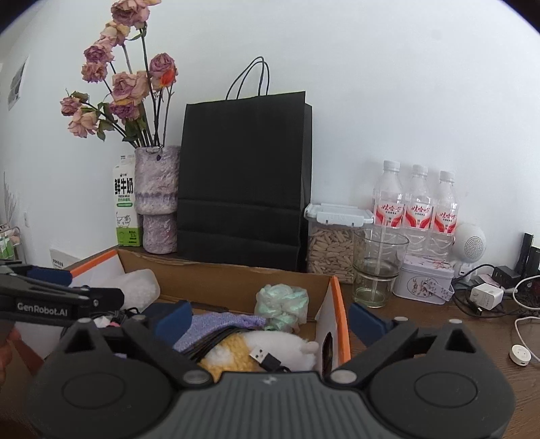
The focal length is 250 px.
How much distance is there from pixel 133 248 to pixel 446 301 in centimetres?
69.6

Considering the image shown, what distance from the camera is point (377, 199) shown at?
43.7 cm

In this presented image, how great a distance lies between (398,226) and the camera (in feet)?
1.421

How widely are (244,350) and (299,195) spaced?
10.96 inches

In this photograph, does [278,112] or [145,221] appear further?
[145,221]

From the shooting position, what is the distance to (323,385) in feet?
0.173

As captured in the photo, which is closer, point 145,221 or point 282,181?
point 282,181

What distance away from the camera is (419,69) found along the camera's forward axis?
0.372m

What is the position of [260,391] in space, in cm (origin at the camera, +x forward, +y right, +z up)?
(5.1, -0.3, -3.4)

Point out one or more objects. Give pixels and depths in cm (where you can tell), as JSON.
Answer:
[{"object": "purple pouch", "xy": [219, 323], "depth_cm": 20.4}, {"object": "seed jar", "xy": [332, 240], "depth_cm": 41.9}, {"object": "glass", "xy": [378, 267]}, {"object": "tin", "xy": [420, 283], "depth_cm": 36.7}, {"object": "green wad", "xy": [282, 302], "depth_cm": 27.1}, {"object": "black USB cable", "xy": [265, 358]}]

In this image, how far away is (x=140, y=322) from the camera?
0.292 feet

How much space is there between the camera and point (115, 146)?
0.631m

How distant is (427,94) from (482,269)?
409mm

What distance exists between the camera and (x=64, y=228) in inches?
32.60

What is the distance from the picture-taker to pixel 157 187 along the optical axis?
48.3 cm

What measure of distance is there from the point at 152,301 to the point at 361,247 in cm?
30.3

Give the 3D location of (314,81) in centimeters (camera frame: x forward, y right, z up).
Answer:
(44.8, 9.2, 34.5)

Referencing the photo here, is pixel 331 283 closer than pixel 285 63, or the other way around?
pixel 331 283
